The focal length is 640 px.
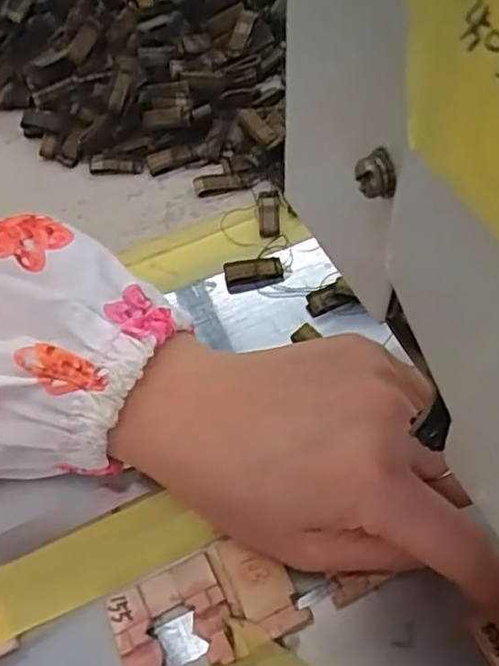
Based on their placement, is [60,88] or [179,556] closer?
[179,556]

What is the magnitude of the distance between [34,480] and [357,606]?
0.12 m

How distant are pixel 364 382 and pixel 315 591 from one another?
0.08 meters

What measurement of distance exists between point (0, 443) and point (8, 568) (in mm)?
49

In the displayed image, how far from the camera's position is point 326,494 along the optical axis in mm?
175

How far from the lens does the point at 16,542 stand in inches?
8.82

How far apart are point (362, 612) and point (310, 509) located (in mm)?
55

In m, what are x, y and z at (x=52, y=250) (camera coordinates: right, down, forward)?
(-0.066, -0.028, 0.215)

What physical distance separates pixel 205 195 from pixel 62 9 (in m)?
0.16

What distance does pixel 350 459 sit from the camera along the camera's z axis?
0.17 m

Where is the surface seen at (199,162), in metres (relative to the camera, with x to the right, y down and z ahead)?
(-0.026, -0.087, 0.328)

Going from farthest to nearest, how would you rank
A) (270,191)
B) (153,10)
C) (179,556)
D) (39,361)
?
(153,10) → (270,191) → (179,556) → (39,361)

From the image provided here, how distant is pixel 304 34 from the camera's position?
12.1 cm

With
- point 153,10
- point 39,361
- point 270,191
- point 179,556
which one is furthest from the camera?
point 153,10

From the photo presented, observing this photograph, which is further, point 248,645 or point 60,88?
point 60,88

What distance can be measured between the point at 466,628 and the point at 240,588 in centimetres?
7.3

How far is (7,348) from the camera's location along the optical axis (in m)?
0.19

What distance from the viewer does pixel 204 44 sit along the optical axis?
34.5 centimetres

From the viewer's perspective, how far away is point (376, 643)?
202 mm

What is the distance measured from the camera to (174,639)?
8.16 inches

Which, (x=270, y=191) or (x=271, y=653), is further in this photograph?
(x=270, y=191)

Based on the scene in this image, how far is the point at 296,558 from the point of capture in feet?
0.65

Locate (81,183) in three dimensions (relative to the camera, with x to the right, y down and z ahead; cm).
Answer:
(-8.5, -7.6, 32.4)
